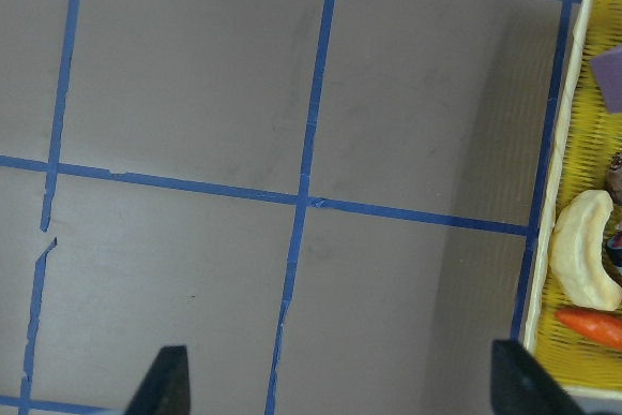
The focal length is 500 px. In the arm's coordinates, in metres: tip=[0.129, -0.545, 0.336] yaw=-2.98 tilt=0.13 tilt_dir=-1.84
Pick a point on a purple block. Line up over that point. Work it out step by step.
Purple block: pixel (617, 65)
Where the gripper would land: (297, 238)
Error right in the picture ≈ 0.292 m
Error up in the picture ≈ 0.155 m
Picture right, in the arm's axes = (cos(yaw), sin(yaw)) = (cos(-2.98), sin(-2.98)) = (-0.987, -0.161)
Picture up, in the arm's axes = (-sin(yaw), cos(yaw)) = (0.161, -0.987)
Move = error right · picture right + error up · picture up = 0.292 · (-0.987, -0.161) + 0.155 · (0.161, -0.987) = (-0.263, -0.200) m
New position = tip + move = (0.129, -0.545) + (-0.263, -0.200) = (-0.134, -0.745) m
Length of the move = √((-0.263)² + (-0.200)²) = 0.330 m
Lined up already (within 0.02 m)? 0.330 ≥ 0.02, so no
